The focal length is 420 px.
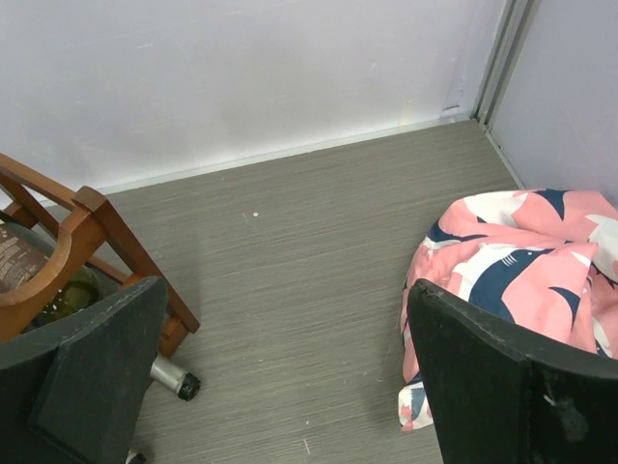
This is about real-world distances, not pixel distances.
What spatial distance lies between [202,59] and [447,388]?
561 millimetres

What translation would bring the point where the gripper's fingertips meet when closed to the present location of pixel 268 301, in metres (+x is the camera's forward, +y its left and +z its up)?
(0.404, 0.044, -0.072)

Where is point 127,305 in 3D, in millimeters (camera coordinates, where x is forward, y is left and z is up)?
(116, 52, -21)

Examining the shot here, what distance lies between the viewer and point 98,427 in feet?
0.32

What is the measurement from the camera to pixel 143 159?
2.228 feet

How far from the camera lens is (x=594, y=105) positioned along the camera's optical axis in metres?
0.51

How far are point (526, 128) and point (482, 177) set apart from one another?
9.7 centimetres

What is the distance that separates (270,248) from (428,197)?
246mm

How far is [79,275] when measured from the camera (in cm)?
39.3

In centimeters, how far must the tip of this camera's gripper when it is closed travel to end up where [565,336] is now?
35.5

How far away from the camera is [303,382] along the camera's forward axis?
0.49 m

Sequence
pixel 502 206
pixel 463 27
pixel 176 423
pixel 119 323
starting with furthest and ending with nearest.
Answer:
pixel 463 27 > pixel 502 206 > pixel 176 423 > pixel 119 323

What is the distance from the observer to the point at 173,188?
0.68 m

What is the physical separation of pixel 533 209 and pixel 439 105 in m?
0.29

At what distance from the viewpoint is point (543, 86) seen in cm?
58.7

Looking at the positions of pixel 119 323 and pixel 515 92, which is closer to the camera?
pixel 119 323

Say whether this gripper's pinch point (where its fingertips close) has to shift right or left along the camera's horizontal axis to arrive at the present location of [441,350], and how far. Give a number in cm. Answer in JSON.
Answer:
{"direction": "right", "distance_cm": 4.6}

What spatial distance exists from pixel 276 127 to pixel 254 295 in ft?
0.94

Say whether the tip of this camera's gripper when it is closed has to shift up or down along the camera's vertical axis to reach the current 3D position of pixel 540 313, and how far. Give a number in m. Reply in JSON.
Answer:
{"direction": "down", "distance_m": 0.058}

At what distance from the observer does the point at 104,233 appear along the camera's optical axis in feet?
1.11

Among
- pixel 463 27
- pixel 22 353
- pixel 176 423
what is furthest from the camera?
pixel 463 27

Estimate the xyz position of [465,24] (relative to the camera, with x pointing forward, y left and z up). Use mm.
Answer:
(607, -224, 297)

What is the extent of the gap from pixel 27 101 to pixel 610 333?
0.77 m

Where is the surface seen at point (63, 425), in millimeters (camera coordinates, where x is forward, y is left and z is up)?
(82, 50, -40)

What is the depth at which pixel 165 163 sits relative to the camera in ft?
2.27

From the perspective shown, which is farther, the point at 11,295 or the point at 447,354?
the point at 11,295
